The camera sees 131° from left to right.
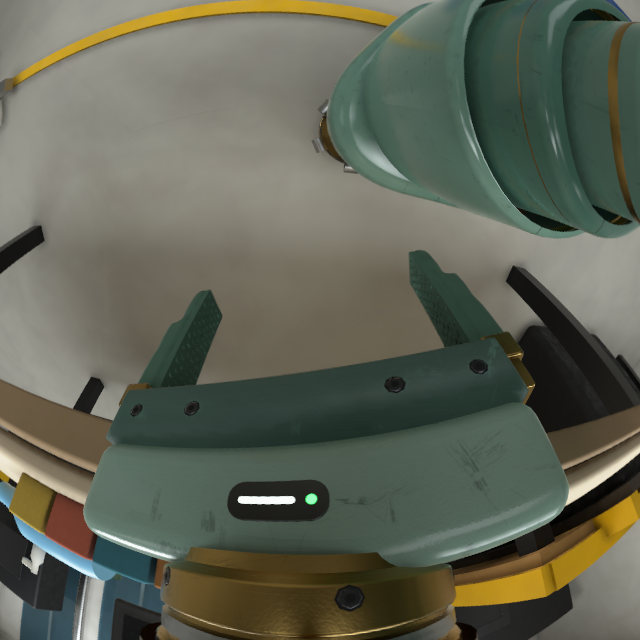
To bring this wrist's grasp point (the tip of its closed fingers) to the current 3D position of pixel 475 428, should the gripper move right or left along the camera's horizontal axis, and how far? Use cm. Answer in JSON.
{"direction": "right", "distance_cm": 3.6}

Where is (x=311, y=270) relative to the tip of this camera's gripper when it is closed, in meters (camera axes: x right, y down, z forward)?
(-0.020, -0.133, 0.701)

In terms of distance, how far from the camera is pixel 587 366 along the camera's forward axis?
489 mm

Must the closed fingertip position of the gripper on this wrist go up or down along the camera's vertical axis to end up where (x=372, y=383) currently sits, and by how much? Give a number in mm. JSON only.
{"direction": "down", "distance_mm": 34}

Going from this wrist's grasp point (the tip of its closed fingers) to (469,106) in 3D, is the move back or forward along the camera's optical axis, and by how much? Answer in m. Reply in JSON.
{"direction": "forward", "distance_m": 0.023}

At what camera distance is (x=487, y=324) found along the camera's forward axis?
84 mm

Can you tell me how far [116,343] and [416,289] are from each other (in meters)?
1.317

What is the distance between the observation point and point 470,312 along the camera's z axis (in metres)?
0.091

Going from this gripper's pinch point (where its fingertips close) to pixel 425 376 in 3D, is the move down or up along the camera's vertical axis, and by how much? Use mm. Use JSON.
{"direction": "down", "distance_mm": 32}

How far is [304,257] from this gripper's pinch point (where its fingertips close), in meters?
0.695

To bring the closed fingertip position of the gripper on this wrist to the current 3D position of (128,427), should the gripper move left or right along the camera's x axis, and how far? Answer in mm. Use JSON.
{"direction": "left", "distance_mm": 47}

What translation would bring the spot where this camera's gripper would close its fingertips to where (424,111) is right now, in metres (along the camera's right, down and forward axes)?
(0.110, -0.189, 0.060)

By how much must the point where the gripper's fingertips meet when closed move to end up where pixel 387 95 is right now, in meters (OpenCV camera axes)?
(0.089, -0.258, 0.109)

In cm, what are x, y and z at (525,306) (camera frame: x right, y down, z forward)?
(85.8, -5.6, 94.8)

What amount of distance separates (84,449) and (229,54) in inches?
32.84

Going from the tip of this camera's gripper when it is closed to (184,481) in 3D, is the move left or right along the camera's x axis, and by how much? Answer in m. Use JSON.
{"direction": "left", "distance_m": 0.022}

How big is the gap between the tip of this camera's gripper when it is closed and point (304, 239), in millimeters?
675

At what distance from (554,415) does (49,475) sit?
1322 millimetres

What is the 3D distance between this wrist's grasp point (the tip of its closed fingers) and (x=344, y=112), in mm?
404

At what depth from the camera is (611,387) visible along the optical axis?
39.9 centimetres
